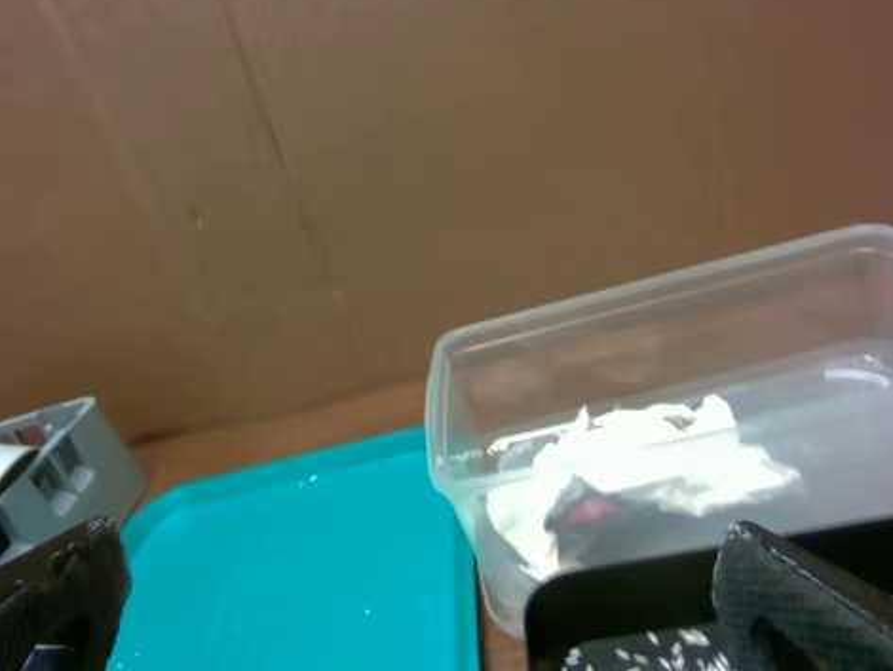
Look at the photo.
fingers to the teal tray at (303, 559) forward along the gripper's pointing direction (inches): 10.2
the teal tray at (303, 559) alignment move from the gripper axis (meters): 0.084 left, 0.264 down
